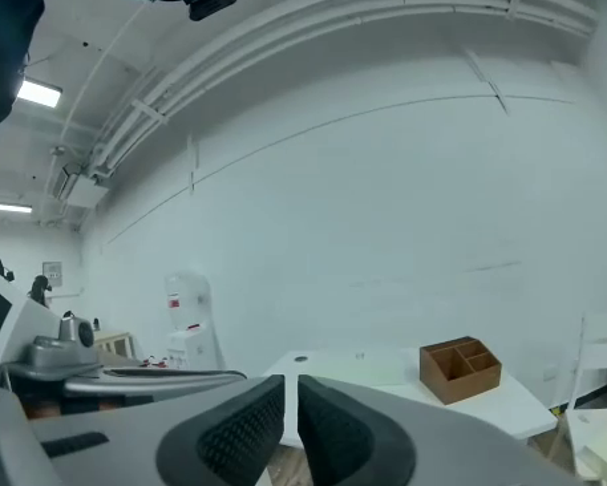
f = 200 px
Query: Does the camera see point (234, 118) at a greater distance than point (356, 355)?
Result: yes
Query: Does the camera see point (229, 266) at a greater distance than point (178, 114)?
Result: no
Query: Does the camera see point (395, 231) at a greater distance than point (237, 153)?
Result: no
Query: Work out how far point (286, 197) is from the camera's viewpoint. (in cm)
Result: approximately 134 cm
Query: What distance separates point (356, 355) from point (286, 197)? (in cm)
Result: approximately 103 cm
